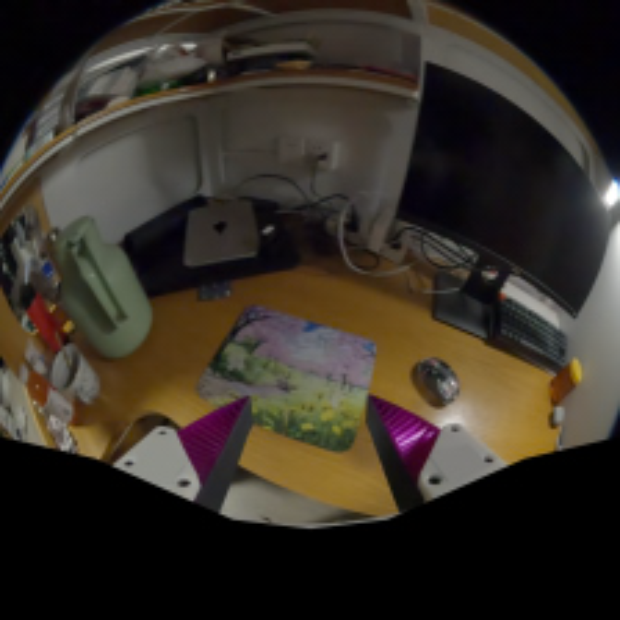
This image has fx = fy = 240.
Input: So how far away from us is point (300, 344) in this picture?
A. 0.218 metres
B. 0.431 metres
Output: B
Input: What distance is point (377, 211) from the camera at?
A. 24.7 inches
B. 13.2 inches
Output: A
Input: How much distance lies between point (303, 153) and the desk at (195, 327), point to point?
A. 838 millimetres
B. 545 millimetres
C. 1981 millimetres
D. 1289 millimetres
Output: B
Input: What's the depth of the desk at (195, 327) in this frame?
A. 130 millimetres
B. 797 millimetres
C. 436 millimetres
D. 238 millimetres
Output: C
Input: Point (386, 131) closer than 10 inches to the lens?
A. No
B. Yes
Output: A
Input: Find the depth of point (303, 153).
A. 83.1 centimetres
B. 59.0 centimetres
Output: B
